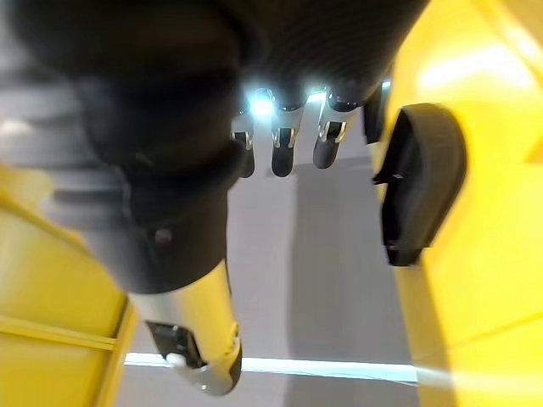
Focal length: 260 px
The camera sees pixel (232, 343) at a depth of 4 in.
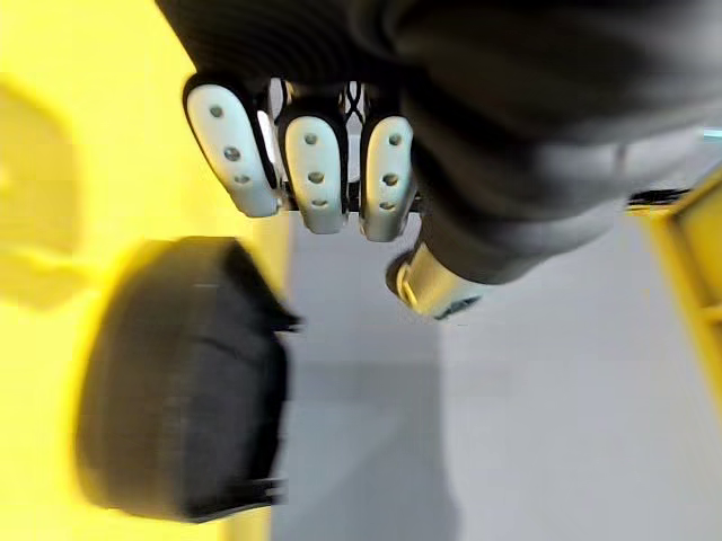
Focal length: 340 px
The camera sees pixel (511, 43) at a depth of 2 in.
